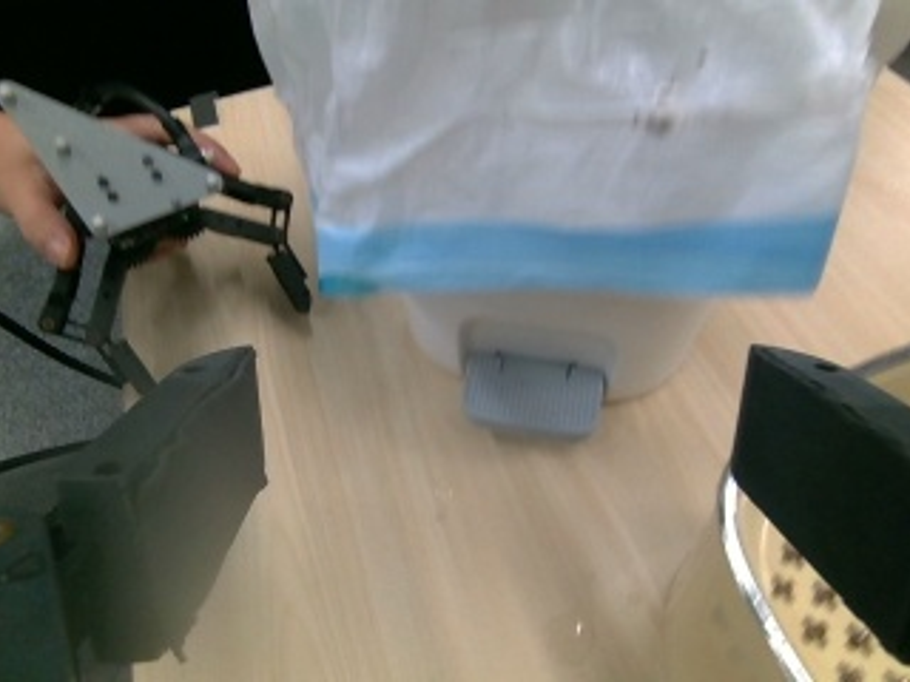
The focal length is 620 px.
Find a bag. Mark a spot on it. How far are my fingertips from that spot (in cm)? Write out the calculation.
Where the fingertips would meet: pixel (491, 387), depth ≈ 11.2 cm
Bag: pixel (595, 146), depth ≈ 15.3 cm
Forward = object depth - fingertip depth = 15.3 - 11.2 = 4.1 cm
Right of the fingertips ≈ 2.9 cm
Down from the fingertips ≈ -5.7 cm
Distance = √(forward² + right² + down²) = √(4.1² + 2.9² + (-5.7)²) = 7.6 cm
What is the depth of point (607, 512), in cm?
29.6
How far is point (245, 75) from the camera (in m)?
1.423
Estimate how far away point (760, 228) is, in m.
0.145
